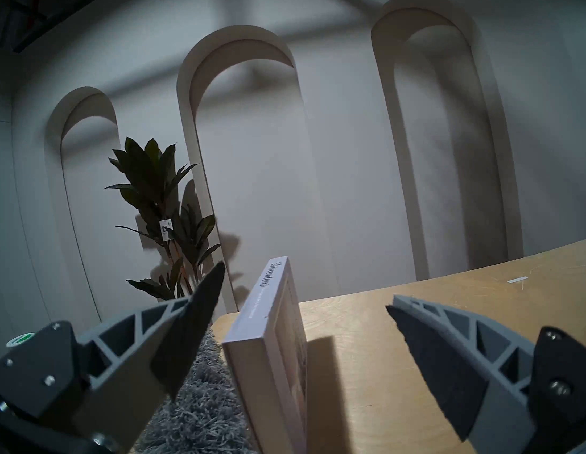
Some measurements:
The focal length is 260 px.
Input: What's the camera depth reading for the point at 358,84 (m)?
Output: Approximately 1.51 meters
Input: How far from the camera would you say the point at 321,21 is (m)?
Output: Approximately 1.48 meters
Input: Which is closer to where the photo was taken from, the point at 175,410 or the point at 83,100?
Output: The point at 175,410
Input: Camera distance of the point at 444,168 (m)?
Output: Approximately 1.70 meters
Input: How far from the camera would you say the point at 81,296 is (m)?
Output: Approximately 1.94 meters
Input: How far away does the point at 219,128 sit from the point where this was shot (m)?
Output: Approximately 1.81 meters
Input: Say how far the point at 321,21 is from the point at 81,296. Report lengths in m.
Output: Approximately 2.72 meters
